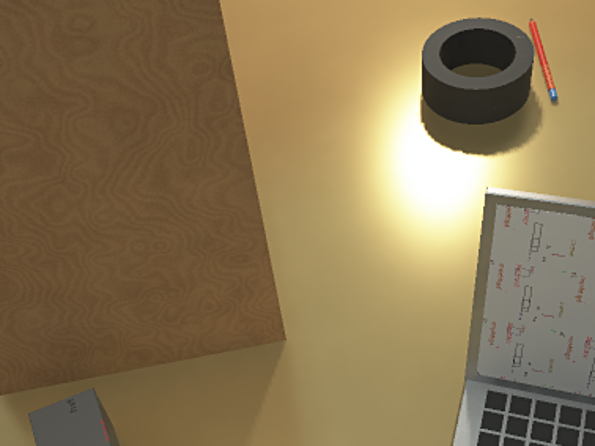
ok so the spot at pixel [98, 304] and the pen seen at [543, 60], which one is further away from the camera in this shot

the pen seen at [543, 60]

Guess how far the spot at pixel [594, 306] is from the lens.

71.6 cm

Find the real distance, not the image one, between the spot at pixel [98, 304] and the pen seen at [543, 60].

55.6 cm

